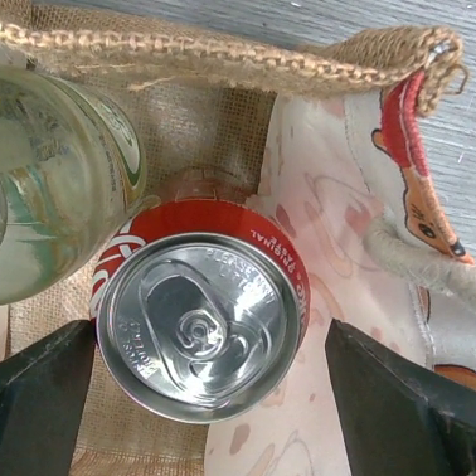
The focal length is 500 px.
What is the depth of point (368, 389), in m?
0.110
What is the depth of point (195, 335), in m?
0.125
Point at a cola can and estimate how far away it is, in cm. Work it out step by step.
Position in the image: (202, 285)
Edge pixels: (145, 405), (248, 209)
Apparent size = √((248 − 145)² + (405 − 209)²) = 221 px
True size ≈ 5.8 cm
Depth = focal length × true size / apparent size = 500 × 5.8 / 221 = 13.1 cm
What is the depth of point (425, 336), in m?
0.121
